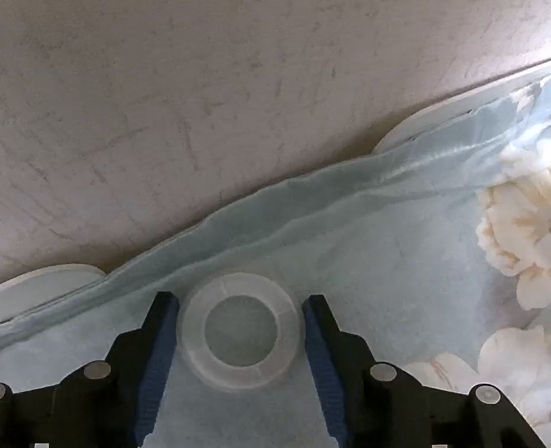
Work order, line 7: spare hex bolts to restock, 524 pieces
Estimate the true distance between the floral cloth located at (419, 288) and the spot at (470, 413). 6.4 cm
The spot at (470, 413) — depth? 6.7 cm
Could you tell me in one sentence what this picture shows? A white ring sits between two dark gripper fingers over a blue-grey cloth with pale flowers, with a plain greyish surface beyond the cloth's edge.
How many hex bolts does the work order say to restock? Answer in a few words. 524 pieces
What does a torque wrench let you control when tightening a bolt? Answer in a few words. How much torque is applied
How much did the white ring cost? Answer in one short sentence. I can't tell its price from the photo.
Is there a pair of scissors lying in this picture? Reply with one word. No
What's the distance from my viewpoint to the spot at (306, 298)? 12.0 cm
